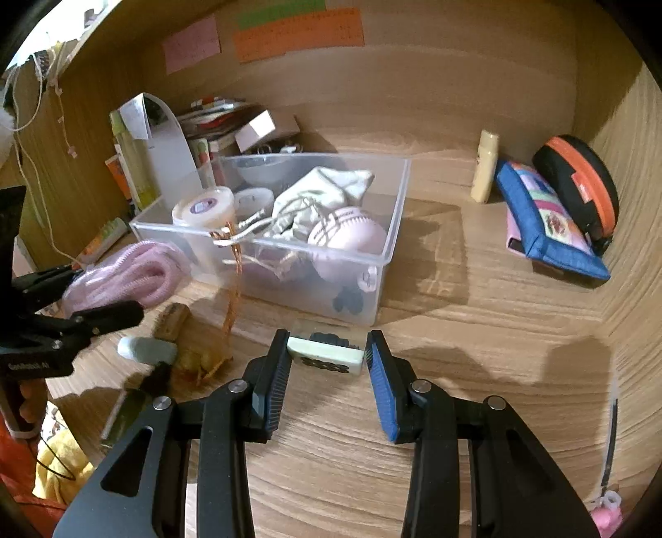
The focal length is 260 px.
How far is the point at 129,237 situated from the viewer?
343 millimetres

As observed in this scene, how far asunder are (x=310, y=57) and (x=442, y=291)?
1.174 feet

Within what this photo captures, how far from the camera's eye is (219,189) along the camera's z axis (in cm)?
23.8

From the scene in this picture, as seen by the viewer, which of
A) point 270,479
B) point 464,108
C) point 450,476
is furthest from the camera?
point 464,108

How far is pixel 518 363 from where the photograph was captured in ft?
0.480

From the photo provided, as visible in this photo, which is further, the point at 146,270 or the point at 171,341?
the point at 171,341

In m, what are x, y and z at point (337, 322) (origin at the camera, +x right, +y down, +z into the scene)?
(0.009, 0.037, 0.198)

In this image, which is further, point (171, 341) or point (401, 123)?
point (401, 123)

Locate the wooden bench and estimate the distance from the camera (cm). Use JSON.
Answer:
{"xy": [475, 372], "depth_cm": 15.1}

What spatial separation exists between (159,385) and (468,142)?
17.72 inches

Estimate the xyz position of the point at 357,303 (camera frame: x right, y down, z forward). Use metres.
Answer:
(0.021, 0.020, 0.175)

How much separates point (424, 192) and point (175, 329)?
1.137ft

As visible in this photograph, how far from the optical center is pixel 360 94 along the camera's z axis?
11.64 inches

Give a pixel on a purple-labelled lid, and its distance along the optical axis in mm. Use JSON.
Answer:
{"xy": [203, 209], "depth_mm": 218}

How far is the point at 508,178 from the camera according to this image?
0.238 m

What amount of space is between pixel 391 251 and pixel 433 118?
0.904 feet

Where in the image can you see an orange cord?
(238, 259)

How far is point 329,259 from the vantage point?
0.148 metres

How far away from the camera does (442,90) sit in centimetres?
25.1

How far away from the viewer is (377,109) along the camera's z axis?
0.304 metres
